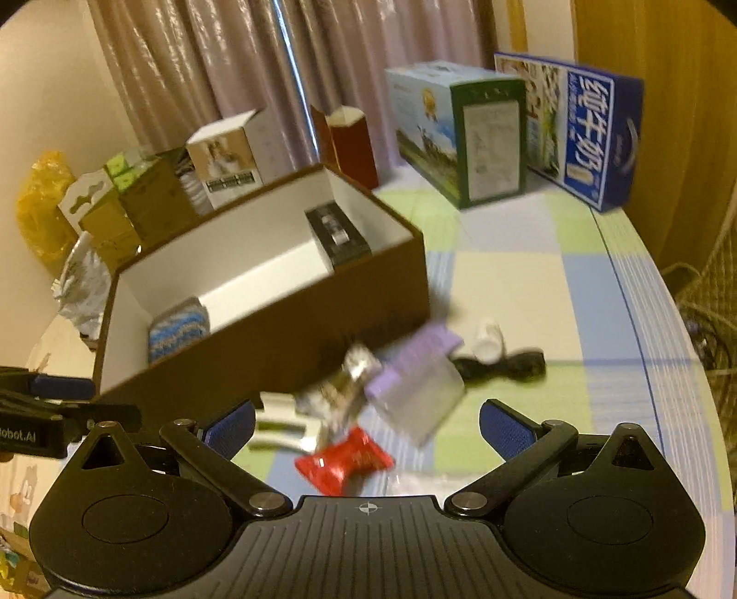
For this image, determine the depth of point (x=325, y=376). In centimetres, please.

It's about 34.9cm away.

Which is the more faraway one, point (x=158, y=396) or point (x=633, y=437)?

Point (x=158, y=396), by depth.

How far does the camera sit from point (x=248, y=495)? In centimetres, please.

Point (x=248, y=495) sits about 5.9cm away.

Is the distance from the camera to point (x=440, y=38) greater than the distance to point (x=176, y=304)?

yes

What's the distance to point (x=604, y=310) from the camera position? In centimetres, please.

That's 32.9cm.

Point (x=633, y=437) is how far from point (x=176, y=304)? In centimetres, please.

My estimate is 54.2cm.

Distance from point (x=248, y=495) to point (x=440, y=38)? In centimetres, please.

About 150.9cm, straight-line.

